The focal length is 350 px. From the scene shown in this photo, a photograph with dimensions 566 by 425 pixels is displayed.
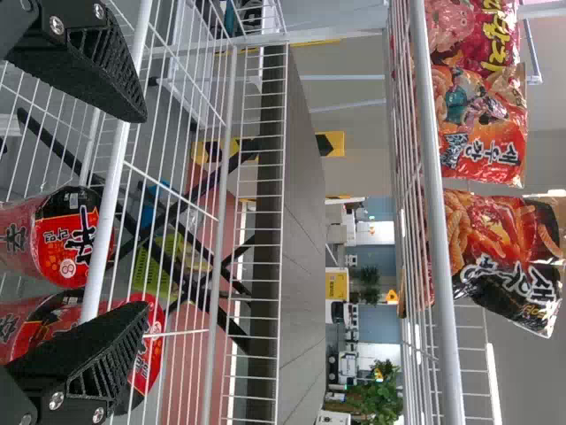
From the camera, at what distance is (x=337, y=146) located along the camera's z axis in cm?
165.8

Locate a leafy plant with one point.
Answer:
(376, 394)

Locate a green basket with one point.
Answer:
(159, 266)

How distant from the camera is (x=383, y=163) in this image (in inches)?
70.01

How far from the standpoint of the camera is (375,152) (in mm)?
1686
